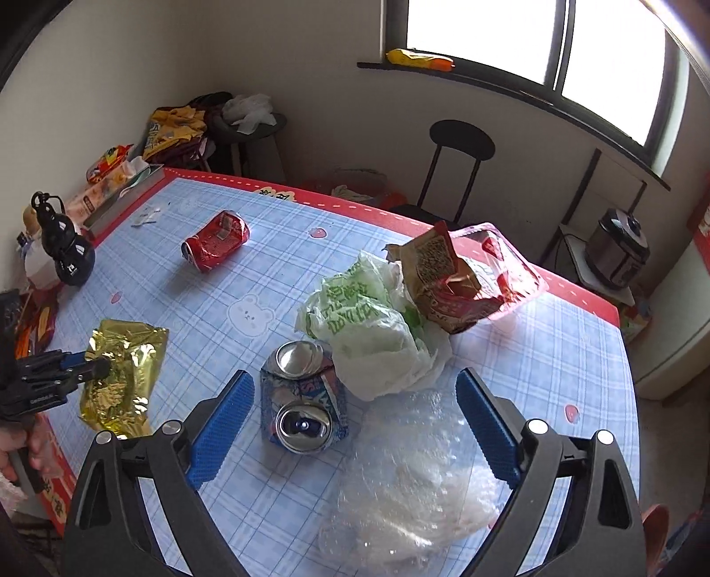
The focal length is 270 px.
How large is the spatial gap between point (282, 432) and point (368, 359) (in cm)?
10.2

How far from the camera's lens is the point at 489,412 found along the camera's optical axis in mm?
79

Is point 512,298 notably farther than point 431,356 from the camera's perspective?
Yes

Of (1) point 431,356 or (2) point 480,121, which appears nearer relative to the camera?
(1) point 431,356

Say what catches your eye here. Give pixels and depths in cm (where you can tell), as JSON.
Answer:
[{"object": "black stool", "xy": [461, 142], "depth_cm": 78.1}, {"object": "white-and-green plastic bag", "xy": [372, 324], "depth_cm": 20.3}, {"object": "red snack wrapper", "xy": [465, 275], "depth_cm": 21.5}, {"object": "crushed red can", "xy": [216, 240], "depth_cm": 36.8}, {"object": "black gourd-shaped bottle", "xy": [66, 253]}, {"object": "clear plastic bag", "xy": [412, 480]}]

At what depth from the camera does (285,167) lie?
1215 mm

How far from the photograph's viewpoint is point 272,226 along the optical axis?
1.415 feet

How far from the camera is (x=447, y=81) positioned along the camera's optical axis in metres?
0.744

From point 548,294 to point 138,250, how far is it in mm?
729

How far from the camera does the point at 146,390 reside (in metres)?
0.191

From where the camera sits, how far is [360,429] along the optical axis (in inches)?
9.48

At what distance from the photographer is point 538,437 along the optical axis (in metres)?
0.060

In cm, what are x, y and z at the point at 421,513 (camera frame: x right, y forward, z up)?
(5.0, 15.0, -16.2)

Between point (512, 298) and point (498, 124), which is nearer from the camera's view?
point (512, 298)

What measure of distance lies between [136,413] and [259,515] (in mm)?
150

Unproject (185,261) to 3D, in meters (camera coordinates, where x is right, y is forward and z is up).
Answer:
(-0.275, 0.385, 0.055)

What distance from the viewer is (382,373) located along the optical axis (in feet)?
0.688

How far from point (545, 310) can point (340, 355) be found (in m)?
0.313
